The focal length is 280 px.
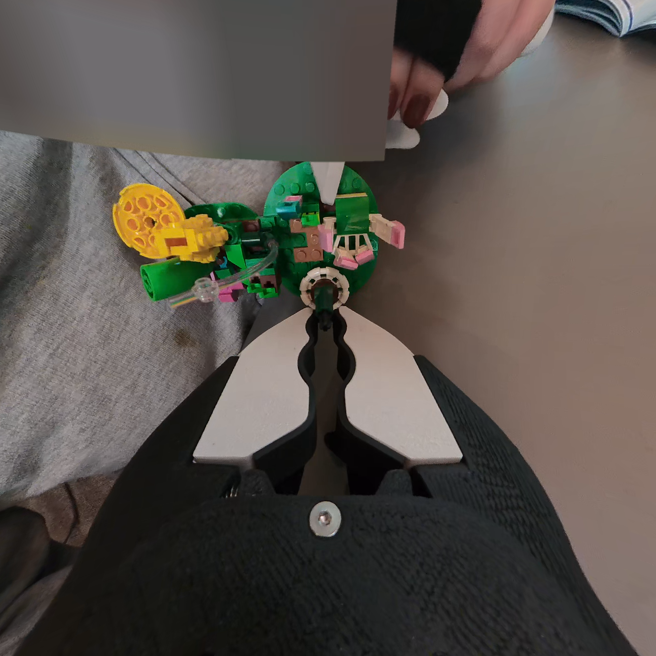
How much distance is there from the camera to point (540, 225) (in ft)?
0.485

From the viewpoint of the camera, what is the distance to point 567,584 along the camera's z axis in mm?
45

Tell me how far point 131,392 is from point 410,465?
17.4cm

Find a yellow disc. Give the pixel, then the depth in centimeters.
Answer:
[149,220], 11.8 centimeters

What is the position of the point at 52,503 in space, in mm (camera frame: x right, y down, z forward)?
(-1145, 728, 1144)

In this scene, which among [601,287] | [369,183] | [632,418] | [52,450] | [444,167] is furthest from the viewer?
[369,183]

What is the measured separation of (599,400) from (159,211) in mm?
194

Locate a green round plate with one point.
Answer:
(358, 273)

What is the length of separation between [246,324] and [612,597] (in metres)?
0.214

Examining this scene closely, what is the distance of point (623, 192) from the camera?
137 millimetres

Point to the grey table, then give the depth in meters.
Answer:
[532,284], 0.137 meters

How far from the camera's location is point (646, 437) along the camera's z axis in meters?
0.100

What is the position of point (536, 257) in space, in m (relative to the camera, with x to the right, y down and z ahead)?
(0.107, -0.037, 0.142)

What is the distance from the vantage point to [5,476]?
0.142m

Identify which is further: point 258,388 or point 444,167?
point 444,167

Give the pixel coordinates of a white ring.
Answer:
[309,276]

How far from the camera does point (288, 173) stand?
140 mm

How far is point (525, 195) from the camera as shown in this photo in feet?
0.520

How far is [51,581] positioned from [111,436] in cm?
8.2

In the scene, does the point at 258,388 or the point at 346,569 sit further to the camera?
the point at 258,388

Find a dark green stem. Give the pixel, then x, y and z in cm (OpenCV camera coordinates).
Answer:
[324, 294], at (-0.2, -1.5, 12.5)

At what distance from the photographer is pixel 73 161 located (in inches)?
5.80
